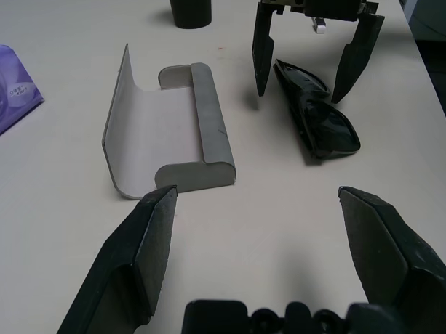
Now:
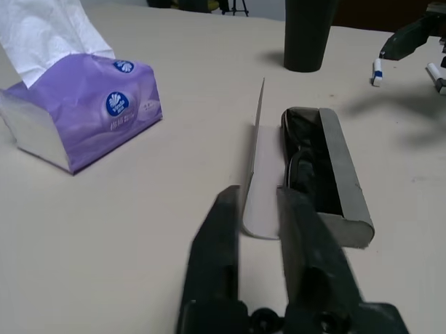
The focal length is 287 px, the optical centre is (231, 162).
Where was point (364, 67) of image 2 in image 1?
[253, 15]
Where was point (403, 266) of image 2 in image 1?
[262, 192]
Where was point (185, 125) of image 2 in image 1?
[68, 103]
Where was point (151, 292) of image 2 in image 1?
[31, 270]
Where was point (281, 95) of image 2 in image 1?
[169, 56]
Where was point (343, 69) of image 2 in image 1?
[234, 19]
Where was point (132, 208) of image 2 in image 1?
[11, 196]
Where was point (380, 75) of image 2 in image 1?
hidden
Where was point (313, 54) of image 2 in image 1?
[199, 8]
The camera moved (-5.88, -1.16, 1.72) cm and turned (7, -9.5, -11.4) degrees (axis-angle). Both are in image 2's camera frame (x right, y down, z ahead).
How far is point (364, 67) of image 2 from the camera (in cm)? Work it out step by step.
Same point in image 1: (253, 15)
Lens distortion: small
Corrected for the turn = (253, 15) rotated by (-7, 9.5, 11.4) degrees = (324, 64)
Parallax in x = 324 - 364 = -40 px
Pixels from centre = 324 - 231 = 93 px
Depth = (focal length × move right - pixels from centre × move ahead) / parallax = (287 × (-5.88) - 93 × 1.72) / (-40) = (-1687.56 - 159.96) / (-40) = -1847.52 / (-40) = 46.2 cm
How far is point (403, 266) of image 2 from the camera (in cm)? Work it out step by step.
Same point in image 1: (262, 192)
Lens distortion: small
Corrected for the turn = (262, 192) rotated by (-7, 9.5, 11.4) degrees = (302, 240)
Parallax in x = 302 - 403 = -101 px
Pixels from centre = 302 - 231 = 71 px
Depth = (focal length × move right - pixels from centre × move ahead) / parallax = (287 × (-5.88) - 71 × 1.72) / (-101) = (-1687.56 - 122.12) / (-101) = -1809.68 / (-101) = 17.9 cm
